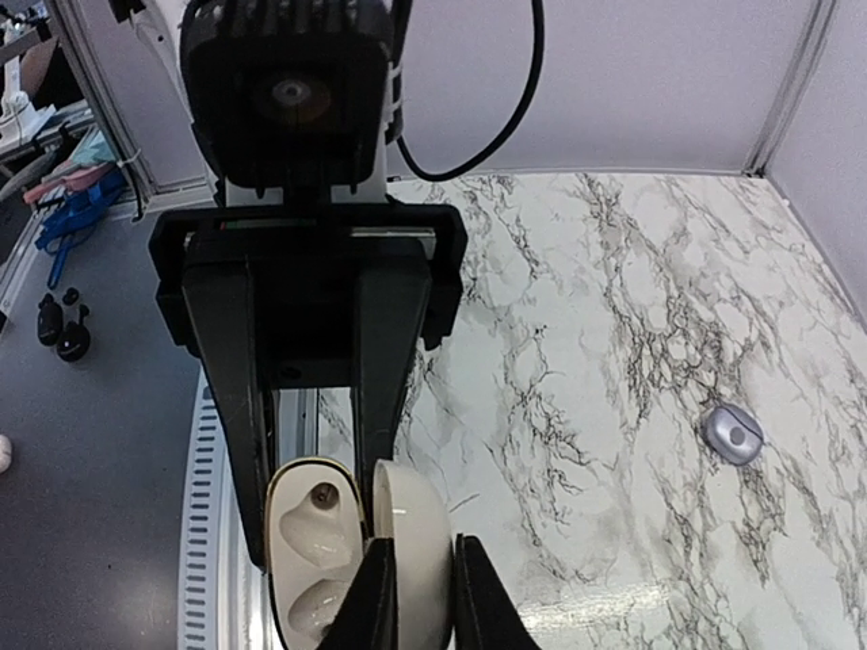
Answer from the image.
Q1. my fingertips and the cream plastic charging case at (314, 515), less than 0.05 metres apart? (Y/N)
A1. Y

